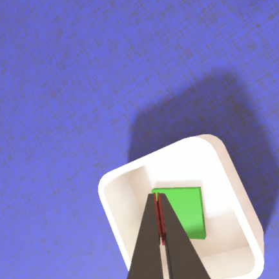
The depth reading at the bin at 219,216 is 9.6 in.
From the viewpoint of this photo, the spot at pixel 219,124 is 9.5 in away.
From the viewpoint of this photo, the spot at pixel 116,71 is 11.0 in away.
